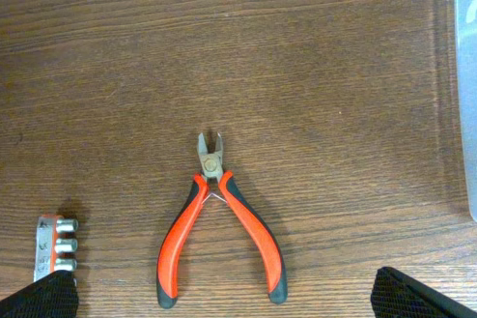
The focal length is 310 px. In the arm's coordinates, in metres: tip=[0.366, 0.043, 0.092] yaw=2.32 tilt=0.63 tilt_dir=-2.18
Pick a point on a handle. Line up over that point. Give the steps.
Handle: at (255, 225)
Spot straight below the gripper: (250, 256)
Gap right in the picture ≈ 0.004 m
Gap up in the picture ≈ 0.019 m
Picture right, in the arm's axes = (cos(yaw), sin(yaw)) = (cos(2.32), sin(2.32)) = (-0.681, 0.732)
Picture up, in the arm's axes = (-sin(yaw), cos(yaw)) = (-0.732, -0.681)
Move = gap right × picture right + gap up × picture up = 0.004 × (-0.681, 0.732) + 0.019 × (-0.732, -0.681) = (-0.017, -0.010) m
Goal = tip + move = (0.366, 0.043) + (-0.017, -0.010) = (0.349, 0.033) m
Length of the move = √((-0.017)² + (-0.010)²) = 0.01972 m
Lined up before the move (within 0.02 m)? 0.01972 < 0.02, so yes
